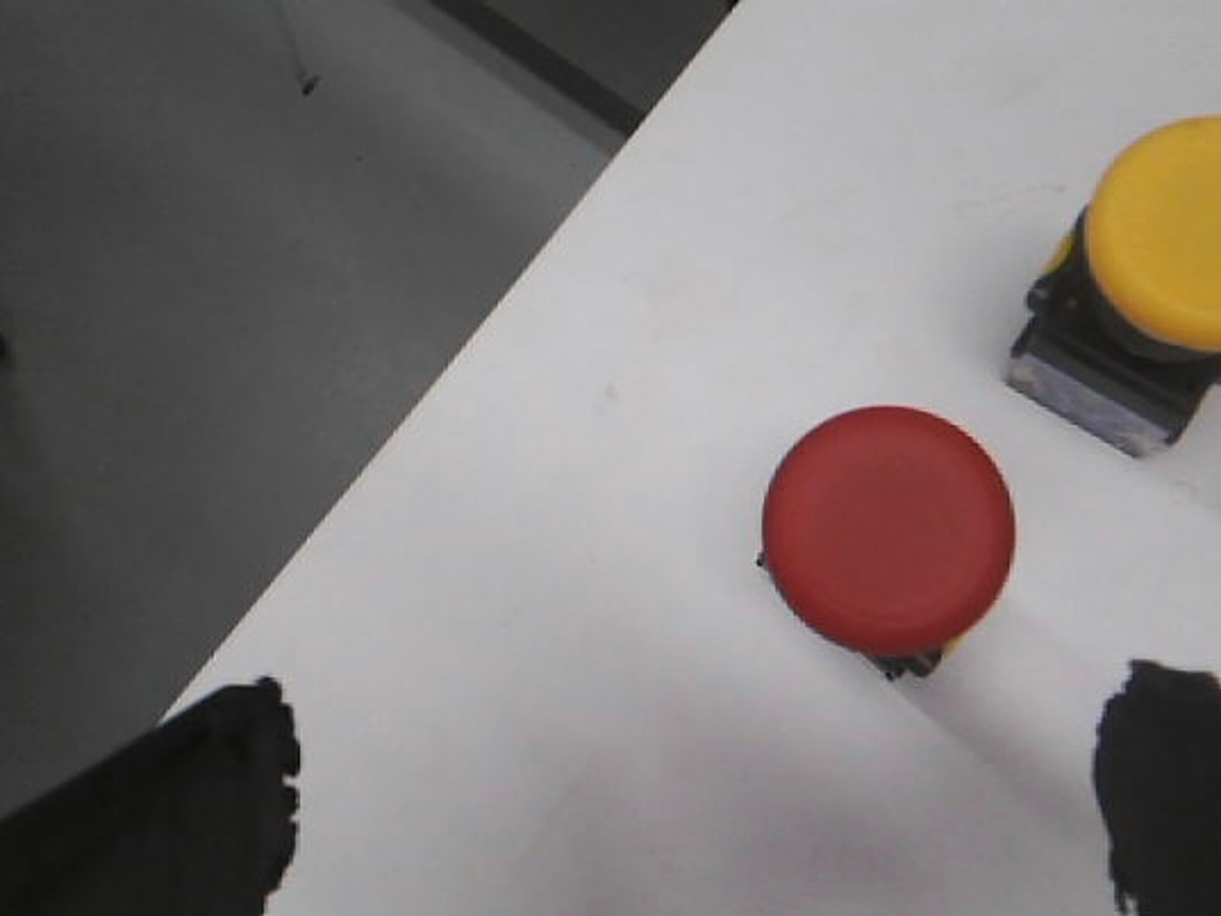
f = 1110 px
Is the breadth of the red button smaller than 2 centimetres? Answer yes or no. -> no
